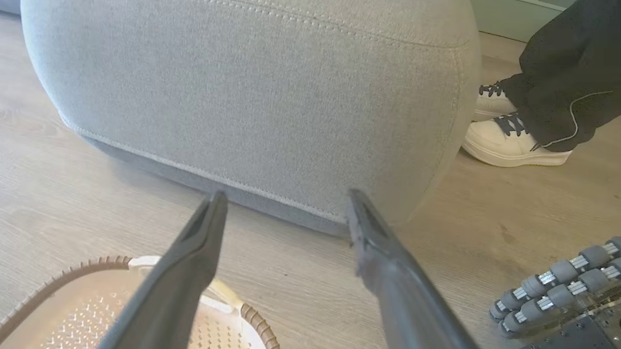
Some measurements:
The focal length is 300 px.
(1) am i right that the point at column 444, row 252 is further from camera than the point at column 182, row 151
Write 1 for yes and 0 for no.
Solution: 1
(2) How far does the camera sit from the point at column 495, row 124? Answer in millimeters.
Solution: 725 mm or so.
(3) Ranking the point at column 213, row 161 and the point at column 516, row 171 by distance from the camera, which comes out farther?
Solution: Looks like the point at column 516, row 171.
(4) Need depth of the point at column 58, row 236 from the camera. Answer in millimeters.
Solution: Its depth is about 434 mm.
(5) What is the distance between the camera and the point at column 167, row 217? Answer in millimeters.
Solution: That's 489 mm.
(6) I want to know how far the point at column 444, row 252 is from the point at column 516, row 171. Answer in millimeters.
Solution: Looks like 350 mm.
